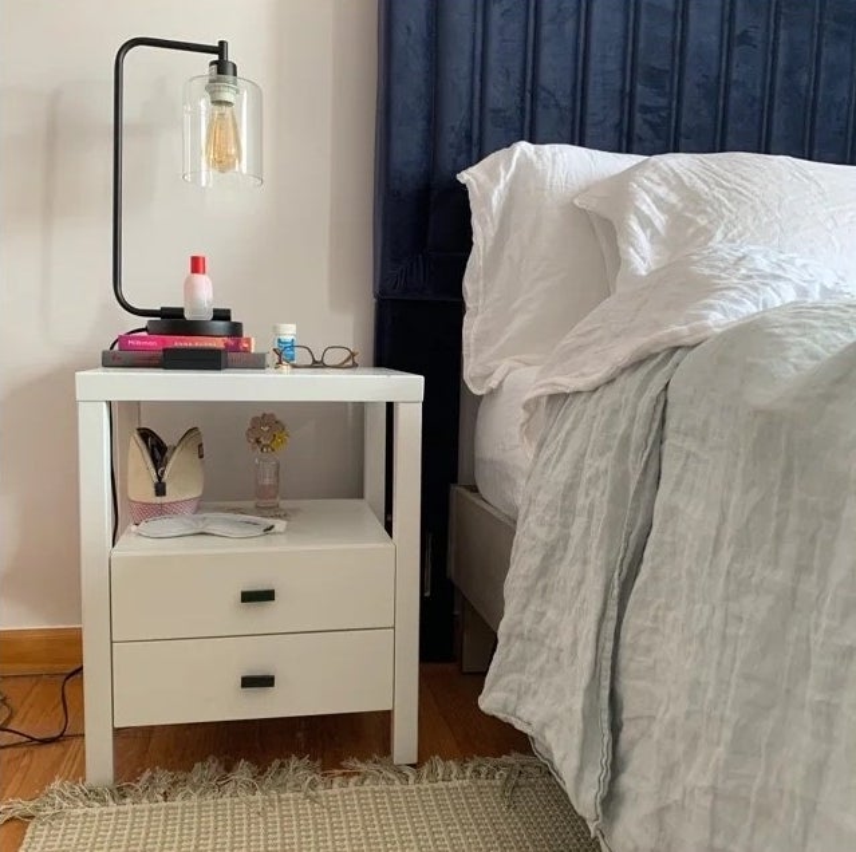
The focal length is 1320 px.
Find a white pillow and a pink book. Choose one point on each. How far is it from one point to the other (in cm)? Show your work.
White pillow: pixel (531, 255), depth ≈ 203.2 cm
Pink book: pixel (181, 342), depth ≈ 187.8 cm
Offset in the image plane ≈ 52.9 cm
Depth offset = 203.2 − 187.8 = 15.4 cm
Distance = √(offset in the image plane² + depth offset²) = √(52.9² + 15.4²) = 55.1 cm
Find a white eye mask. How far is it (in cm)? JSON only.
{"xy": [209, 525], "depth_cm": 179.8}
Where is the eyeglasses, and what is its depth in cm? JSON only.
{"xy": [326, 358], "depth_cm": 216.9}
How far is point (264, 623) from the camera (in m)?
1.74
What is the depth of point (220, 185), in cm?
211.4
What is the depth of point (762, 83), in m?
2.24
